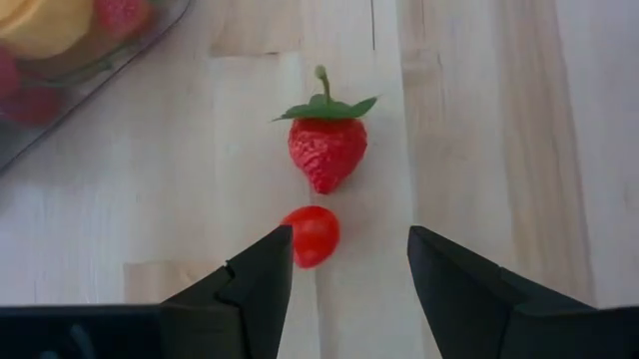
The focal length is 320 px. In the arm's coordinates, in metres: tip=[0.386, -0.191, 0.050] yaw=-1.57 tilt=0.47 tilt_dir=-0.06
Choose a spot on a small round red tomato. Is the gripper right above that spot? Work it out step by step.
Small round red tomato: at (314, 222)
Where the gripper would land: (343, 235)
Offset right in the image ≈ -0.013 m
Offset up in the image ≈ 0.005 m
Image right, in the arm's axes = (cos(yaw), sin(yaw)) = (cos(-1.57), sin(-1.57)) = (0.001, -1.000)
Image up, in the arm's axes = (-sin(yaw), cos(yaw)) = (1.000, 0.001)
Move = offset right * image right + offset up * image up = -0.013 * (0.001, -1.000) + 0.005 * (1.000, 0.001) = (0.005, 0.013) m
Target = tip + move = (0.386, -0.191) + (0.005, 0.013) = (0.391, -0.178) m
Length of the move = sqrt(0.005^2 + 0.013^2) = 0.014 m
Lined up (within 0.02 m)? 0.014 < 0.02, so yes
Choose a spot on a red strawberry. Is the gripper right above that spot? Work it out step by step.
Red strawberry: at (127, 28)
Where the gripper would land: (343, 235)
Offset right in the image ≈ -0.094 m
Offset up in the image ≈ 0.089 m
Image right, in the arm's axes = (cos(yaw), sin(yaw)) = (cos(-1.57), sin(-1.57)) = (0.001, -1.000)
Image up, in the arm's axes = (-sin(yaw), cos(yaw)) = (1.000, 0.001)
Move = offset right * image right + offset up * image up = -0.094 * (0.001, -1.000) + 0.089 * (1.000, 0.001) = (0.089, 0.094) m
Target = tip + move = (0.386, -0.191) + (0.089, 0.094) = (0.475, -0.097) m
Length of the move = sqrt(0.089^2 + 0.094^2) = 0.129 m
Lined up (within 0.02 m)? 0.129 >= 0.02, so no
